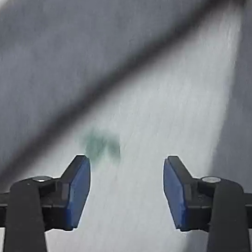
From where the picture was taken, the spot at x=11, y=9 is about 0.213 m away.
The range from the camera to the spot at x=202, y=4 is 0.207 m.
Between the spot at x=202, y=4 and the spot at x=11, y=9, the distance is 0.127 m.
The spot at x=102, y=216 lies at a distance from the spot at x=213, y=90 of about 0.098 m.
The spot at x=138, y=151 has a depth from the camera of 0.197 m.
